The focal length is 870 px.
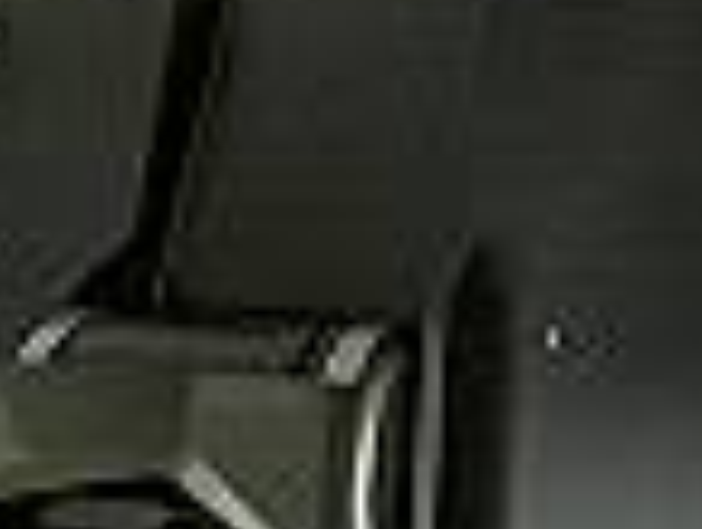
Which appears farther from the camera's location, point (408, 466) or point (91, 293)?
point (91, 293)

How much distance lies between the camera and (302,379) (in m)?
0.314

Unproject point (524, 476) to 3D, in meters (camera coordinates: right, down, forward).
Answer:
(0.078, 0.096, 0.384)

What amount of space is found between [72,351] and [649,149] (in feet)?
0.935

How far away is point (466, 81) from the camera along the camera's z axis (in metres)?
0.484

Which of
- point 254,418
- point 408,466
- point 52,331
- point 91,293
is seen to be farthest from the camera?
point 91,293

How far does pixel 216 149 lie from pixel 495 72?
0.612 feet

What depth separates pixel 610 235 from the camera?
40.1 centimetres

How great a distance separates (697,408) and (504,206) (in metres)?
0.130

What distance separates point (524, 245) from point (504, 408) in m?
0.079

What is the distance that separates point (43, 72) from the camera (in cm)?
56.3

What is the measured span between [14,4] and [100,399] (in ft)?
1.405

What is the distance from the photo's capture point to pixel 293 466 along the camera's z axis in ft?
1.007

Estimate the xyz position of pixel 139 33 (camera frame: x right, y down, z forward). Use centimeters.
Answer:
(-12.5, -13.8, 54.2)

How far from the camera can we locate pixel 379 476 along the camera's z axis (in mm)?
343

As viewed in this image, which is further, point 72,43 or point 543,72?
point 72,43

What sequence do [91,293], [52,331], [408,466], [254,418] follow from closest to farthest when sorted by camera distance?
[254,418] < [408,466] < [52,331] < [91,293]

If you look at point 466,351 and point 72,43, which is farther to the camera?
point 72,43

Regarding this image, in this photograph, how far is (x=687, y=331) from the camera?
15.01 inches

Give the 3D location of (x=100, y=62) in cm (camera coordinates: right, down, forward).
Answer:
(-14.9, -12.2, 54.7)

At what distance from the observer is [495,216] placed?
0.419 metres

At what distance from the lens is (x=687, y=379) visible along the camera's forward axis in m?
0.376

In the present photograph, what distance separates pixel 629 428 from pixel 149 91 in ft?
1.093
